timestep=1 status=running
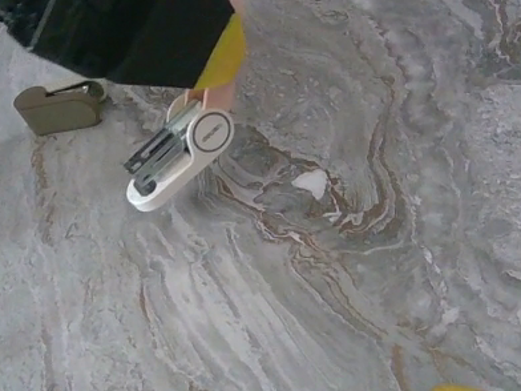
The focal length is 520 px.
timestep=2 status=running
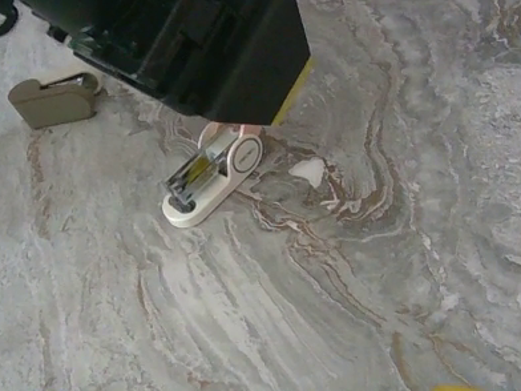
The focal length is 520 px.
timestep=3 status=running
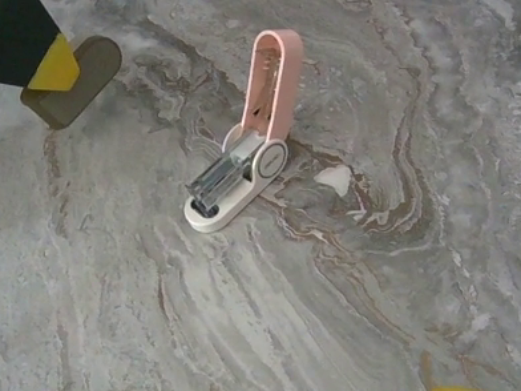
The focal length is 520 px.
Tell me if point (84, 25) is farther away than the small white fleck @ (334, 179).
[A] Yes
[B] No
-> [A] Yes
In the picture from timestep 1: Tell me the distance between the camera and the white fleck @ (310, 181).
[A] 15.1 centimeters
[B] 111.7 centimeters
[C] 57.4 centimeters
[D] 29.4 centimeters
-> [D] 29.4 centimeters
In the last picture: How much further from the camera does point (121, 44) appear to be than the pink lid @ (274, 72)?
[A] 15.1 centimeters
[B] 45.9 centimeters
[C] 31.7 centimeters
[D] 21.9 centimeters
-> [A] 15.1 centimeters
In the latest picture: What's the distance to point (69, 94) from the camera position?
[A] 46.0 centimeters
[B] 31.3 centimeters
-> [B] 31.3 centimeters
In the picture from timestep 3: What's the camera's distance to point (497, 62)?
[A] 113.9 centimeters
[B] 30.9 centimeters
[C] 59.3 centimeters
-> [B] 30.9 centimeters
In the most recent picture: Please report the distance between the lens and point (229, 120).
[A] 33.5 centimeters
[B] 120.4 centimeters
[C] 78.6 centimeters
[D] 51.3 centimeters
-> [A] 33.5 centimeters
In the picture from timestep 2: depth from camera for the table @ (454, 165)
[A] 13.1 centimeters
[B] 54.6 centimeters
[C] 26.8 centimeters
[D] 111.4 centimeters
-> [C] 26.8 centimeters
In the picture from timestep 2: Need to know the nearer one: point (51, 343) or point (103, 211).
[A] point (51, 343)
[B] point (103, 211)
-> [A] point (51, 343)
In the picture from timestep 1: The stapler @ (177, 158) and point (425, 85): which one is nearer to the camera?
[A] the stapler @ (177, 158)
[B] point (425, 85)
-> [A] the stapler @ (177, 158)
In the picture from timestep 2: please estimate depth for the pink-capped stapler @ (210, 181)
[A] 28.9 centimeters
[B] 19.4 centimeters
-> [A] 28.9 centimeters
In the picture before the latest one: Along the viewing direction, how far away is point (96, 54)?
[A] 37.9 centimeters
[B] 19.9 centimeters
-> [B] 19.9 centimeters
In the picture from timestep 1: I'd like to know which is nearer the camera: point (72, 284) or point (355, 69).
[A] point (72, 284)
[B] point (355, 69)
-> [A] point (72, 284)
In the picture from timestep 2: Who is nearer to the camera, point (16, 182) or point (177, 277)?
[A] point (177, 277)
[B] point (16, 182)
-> [A] point (177, 277)
